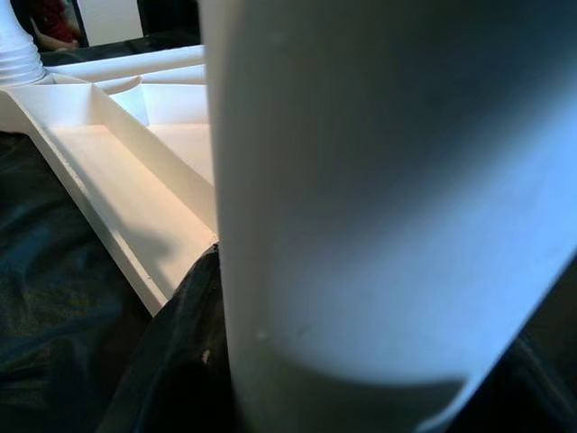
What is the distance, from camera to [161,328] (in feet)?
0.201

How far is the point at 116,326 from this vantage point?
0.490ft

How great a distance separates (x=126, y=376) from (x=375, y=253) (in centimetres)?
4.4

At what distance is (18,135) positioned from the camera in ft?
0.863

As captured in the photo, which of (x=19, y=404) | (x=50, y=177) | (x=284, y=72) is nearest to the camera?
(x=284, y=72)

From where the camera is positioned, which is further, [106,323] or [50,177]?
[50,177]

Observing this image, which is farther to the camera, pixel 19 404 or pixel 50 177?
pixel 50 177

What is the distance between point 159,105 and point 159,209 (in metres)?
0.105

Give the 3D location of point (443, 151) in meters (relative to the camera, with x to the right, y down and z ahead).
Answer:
(0.019, -0.007, 0.044)

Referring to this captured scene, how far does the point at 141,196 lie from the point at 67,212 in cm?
4.0

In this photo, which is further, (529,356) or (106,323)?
(106,323)

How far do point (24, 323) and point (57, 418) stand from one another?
4.5cm

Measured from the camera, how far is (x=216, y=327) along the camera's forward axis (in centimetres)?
6.2

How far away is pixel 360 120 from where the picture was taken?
43mm

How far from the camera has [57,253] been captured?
0.177 meters

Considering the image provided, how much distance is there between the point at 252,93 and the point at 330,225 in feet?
0.066

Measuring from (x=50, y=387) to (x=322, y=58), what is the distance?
5.71 inches

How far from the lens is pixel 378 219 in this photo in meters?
0.048

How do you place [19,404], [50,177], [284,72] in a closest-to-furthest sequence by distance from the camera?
1. [284,72]
2. [19,404]
3. [50,177]

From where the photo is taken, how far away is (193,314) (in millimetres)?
62

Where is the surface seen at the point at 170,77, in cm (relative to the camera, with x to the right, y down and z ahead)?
(-9.9, -11.3, 30.6)

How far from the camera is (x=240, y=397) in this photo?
6.2 centimetres

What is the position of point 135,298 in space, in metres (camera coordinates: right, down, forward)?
(-0.067, 0.038, 0.161)
